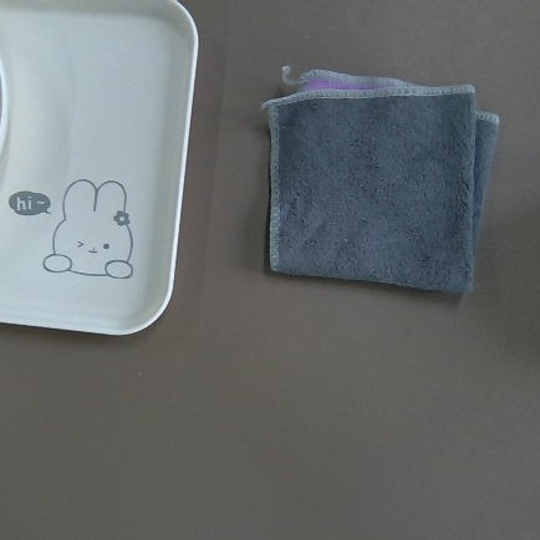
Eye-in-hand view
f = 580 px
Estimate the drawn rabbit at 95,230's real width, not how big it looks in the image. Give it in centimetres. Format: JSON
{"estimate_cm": 5.0}
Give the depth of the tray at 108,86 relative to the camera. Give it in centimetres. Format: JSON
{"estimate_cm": 37.7}
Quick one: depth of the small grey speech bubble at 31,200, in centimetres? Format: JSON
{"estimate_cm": 37.8}
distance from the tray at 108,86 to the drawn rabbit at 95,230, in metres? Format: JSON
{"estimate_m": 0.096}
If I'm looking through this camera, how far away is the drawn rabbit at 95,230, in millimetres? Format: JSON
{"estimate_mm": 372}
